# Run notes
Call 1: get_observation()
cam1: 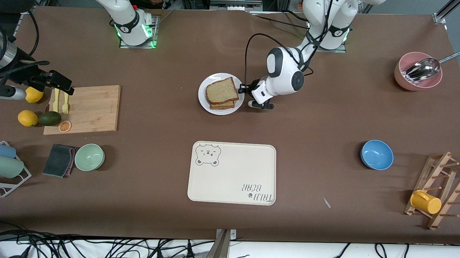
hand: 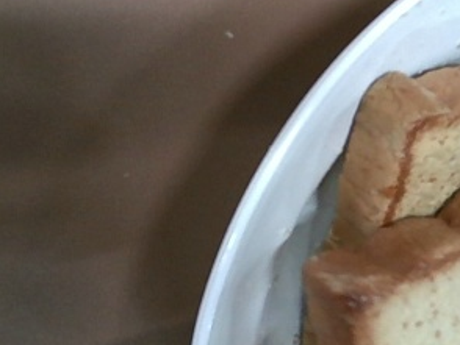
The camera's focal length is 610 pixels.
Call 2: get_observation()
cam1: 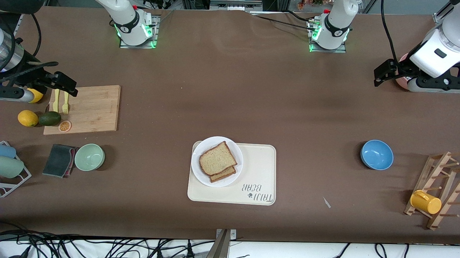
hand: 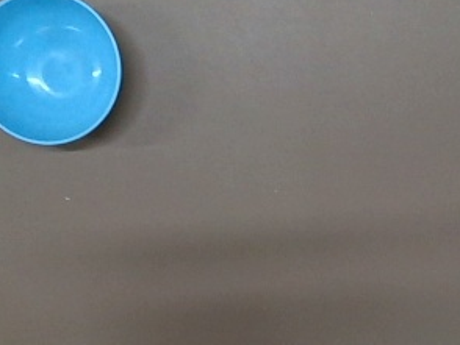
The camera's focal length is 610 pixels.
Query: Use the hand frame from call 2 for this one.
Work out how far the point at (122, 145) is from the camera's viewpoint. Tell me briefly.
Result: Estimated at 59.9 centimetres.
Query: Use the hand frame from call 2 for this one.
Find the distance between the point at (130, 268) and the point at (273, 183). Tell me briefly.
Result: My estimate is 16.8 centimetres.
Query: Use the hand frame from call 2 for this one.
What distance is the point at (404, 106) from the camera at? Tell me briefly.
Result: It's roughly 57.6 centimetres from the lens.
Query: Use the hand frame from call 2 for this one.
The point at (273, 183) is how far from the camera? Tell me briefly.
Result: I'd say 59.4 centimetres.
